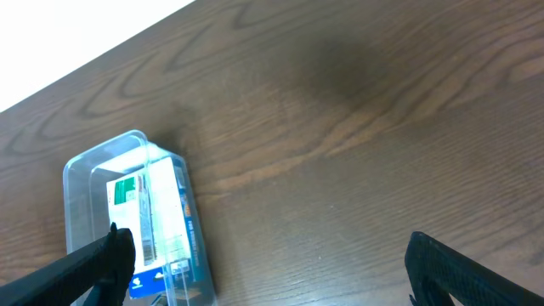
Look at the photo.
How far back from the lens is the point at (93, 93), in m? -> About 0.513 m
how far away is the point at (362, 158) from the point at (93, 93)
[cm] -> About 49.2 cm
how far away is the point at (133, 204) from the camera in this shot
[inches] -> About 14.2 in
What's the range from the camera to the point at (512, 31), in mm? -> About 321 mm
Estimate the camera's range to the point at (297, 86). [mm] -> About 389 mm
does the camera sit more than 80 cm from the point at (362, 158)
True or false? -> False
